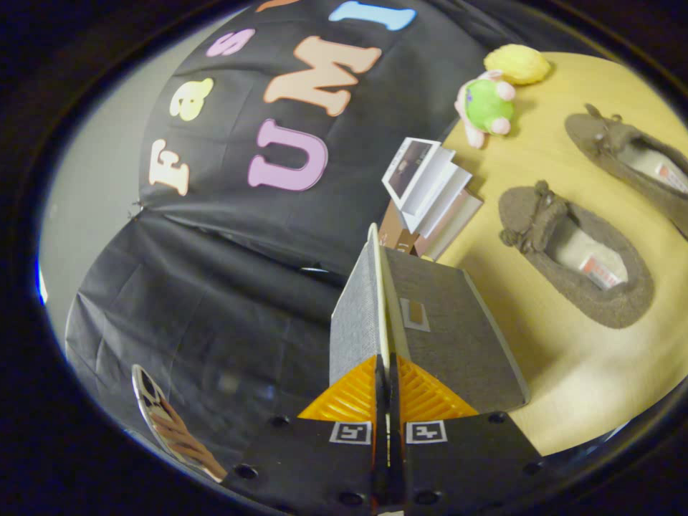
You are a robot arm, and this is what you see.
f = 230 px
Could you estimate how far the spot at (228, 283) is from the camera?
About 94.7 centimeters

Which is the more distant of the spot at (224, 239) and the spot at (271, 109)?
The spot at (224, 239)

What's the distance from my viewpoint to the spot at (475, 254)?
About 36.1 centimeters

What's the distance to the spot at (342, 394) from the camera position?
About 9.6 centimeters

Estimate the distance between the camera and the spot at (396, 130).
About 73.7 centimeters

